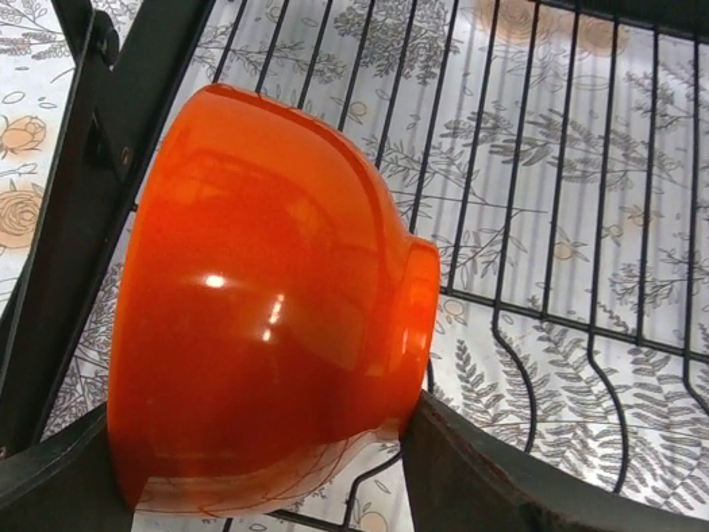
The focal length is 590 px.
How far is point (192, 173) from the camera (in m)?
0.107
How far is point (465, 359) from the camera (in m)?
0.228
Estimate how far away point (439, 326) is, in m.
0.231
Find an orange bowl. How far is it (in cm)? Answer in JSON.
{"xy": [278, 296], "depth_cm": 10.3}
